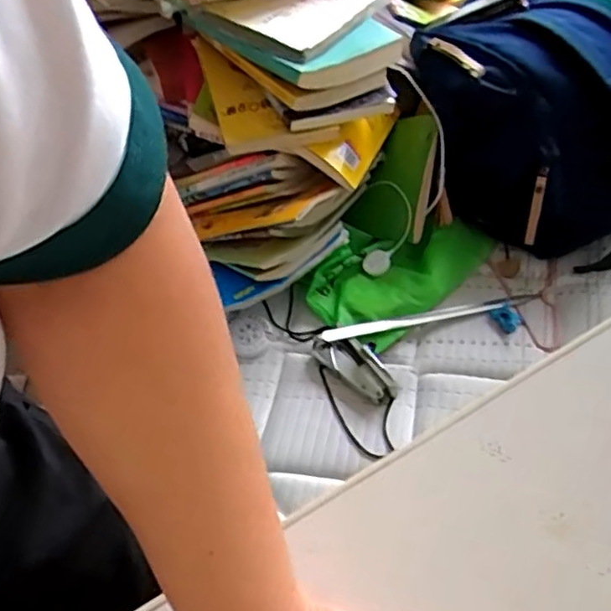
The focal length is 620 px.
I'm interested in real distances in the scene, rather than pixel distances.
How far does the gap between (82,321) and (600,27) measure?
86.8 cm

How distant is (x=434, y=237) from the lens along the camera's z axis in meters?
0.876

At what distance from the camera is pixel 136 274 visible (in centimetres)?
21.9

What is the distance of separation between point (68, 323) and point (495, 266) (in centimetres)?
74.3

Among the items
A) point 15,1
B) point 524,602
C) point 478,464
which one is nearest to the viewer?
point 15,1

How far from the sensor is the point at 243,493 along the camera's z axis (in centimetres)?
26.5

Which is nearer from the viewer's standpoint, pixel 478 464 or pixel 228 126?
pixel 478 464

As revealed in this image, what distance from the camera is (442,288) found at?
2.759 feet

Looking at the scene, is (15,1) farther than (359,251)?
No

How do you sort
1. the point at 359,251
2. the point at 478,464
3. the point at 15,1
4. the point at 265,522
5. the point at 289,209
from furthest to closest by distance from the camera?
the point at 359,251, the point at 289,209, the point at 478,464, the point at 265,522, the point at 15,1

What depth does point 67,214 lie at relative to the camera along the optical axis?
19.6 centimetres

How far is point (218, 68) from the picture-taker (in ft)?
2.713

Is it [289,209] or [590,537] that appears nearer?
[590,537]

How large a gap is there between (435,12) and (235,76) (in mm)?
468

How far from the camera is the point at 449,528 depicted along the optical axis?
0.357 metres

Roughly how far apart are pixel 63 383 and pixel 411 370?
601mm

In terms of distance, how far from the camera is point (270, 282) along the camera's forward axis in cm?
80.6

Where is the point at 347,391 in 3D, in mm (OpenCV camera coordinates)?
(54, 110, 777)

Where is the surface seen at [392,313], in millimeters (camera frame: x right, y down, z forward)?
(115, 11, 811)

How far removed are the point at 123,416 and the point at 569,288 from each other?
74.7cm

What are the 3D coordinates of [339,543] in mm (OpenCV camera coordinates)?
(21, 142, 358)

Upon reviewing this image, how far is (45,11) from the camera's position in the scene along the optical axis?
169mm

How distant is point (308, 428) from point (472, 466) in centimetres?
39.6
